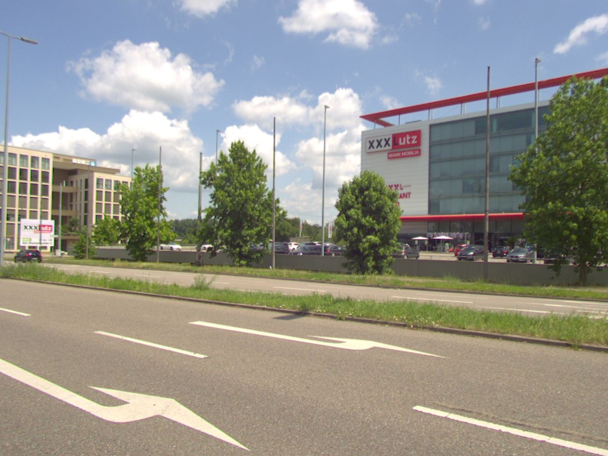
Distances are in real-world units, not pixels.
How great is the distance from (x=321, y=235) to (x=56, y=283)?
2661 cm

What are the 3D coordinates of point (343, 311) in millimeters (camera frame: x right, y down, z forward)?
(768, 1570, 9444)

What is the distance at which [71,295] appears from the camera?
14.1 metres

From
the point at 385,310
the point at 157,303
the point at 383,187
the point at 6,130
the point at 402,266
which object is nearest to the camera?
the point at 385,310

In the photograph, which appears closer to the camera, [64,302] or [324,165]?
[64,302]

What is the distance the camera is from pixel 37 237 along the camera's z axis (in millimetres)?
79556

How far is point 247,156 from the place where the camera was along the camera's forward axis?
136 ft

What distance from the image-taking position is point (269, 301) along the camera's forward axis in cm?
1088

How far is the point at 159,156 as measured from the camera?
4826 cm

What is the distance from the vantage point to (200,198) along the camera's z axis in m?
42.7

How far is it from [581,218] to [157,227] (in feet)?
135

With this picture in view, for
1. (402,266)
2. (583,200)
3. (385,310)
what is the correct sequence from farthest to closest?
(402,266) → (583,200) → (385,310)

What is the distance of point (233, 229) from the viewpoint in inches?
1693

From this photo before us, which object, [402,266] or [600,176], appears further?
[402,266]

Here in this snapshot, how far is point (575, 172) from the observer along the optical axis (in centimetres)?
2214

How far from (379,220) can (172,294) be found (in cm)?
2007

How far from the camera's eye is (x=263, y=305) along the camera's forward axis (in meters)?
10.7

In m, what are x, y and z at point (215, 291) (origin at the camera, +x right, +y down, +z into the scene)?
(-2.55, 1.76, 13.92)

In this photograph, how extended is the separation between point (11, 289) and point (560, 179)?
2375 cm

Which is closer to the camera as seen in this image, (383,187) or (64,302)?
(64,302)

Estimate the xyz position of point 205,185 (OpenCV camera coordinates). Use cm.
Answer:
(-838, -349, 4152)

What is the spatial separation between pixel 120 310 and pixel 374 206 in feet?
73.5

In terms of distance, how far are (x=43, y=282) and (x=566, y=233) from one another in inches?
867
